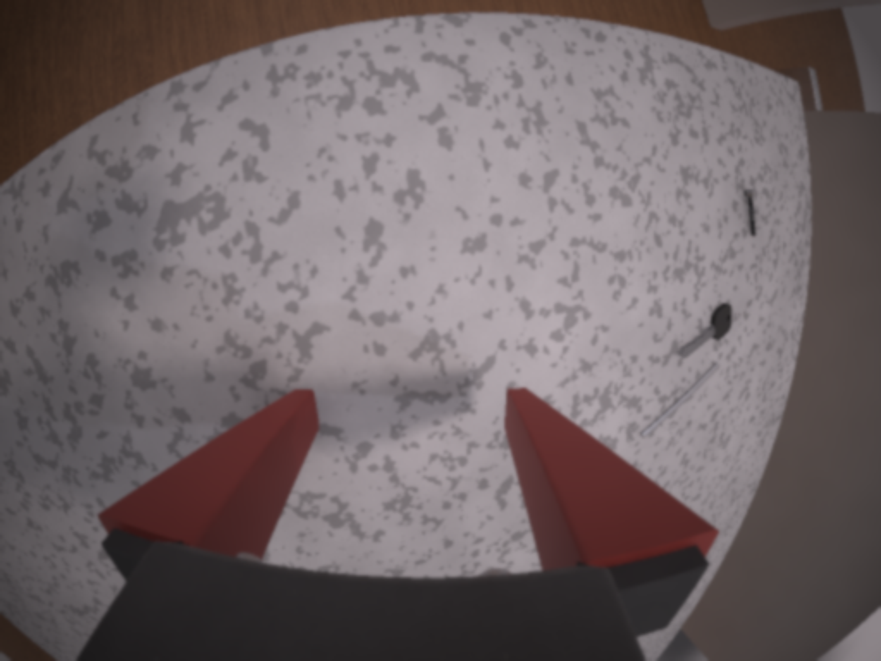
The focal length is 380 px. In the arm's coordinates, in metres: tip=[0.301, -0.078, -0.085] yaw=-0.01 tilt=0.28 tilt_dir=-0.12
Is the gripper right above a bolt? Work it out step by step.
Bolt: pixel (751, 214)
Spot straight below the gripper: (403, 395)
Gap right in the image ≈ 0.202 m
Gap up in the image ≈ 0.077 m
Image right, in the arm's axes = (cos(yaw), sin(yaw)) = (cos(-0.01), sin(-0.01)) = (1.000, -0.010)
Image up, in the arm's axes = (-sin(yaw), cos(yaw)) = (0.010, 1.000)
Move = gap right × image right + gap up × image up = 0.202 × (1.000, -0.010) + 0.077 × (0.010, 1.000) = (0.203, 0.075) m
Target = tip + move = (0.301, -0.078) + (0.203, 0.075) = (0.504, -0.003) m
Length of the move = √(0.203² + 0.075²) = 0.216 m
Lined up (within 0.02 m)? 0.216 ≥ 0.02, so no
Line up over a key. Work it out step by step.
Key: pixel (711, 331)
Spot straight below the gripper: (403, 395)
Gap right in the image ≈ 0.172 m
Gap up in the image ≈ 0.008 m
Image right, in the arm's axes = (cos(yaw), sin(yaw)) = (cos(-0.01), sin(-0.01)) = (1.000, -0.010)
Image up, in the arm's axes = (-sin(yaw), cos(yaw)) = (0.010, 1.000)
Move = gap right × image right + gap up × image up = 0.172 × (1.000, -0.010) + 0.008 × (0.010, 1.000) = (0.172, 0.006) m
Target = tip + move = (0.301, -0.078) + (0.172, 0.006) = (0.473, -0.072) m
Length of the move = √(0.172² + 0.006²) = 0.172 m
Lined up before moving (within 0.02 m)? 0.172 ≥ 0.02, so no
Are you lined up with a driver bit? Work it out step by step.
Driver bit: pixel (680, 401)
Spot straight below the gripper: (403, 395)
Gap right in the image ≈ 0.156 m
Gap up in the image ≈ -0.033 m
Image right, in the arm's axes = (cos(yaw), sin(yaw)) = (cos(-0.01), sin(-0.01)) = (1.000, -0.010)
Image up, in the arm's axes = (-sin(yaw), cos(yaw)) = (0.010, 1.000)
Move = gap right × image right + gap up × image up = 0.156 × (1.000, -0.010) + (-0.033) × (0.010, 1.000) = (0.156, -0.035) m
Target = tip + move = (0.301, -0.078) + (0.156, -0.035) = (0.457, -0.113) m
Length of the move = √(0.156² + (-0.035)²) = 0.160 m
Lined up (within 0.02 m)? 0.160 ≥ 0.02, so no
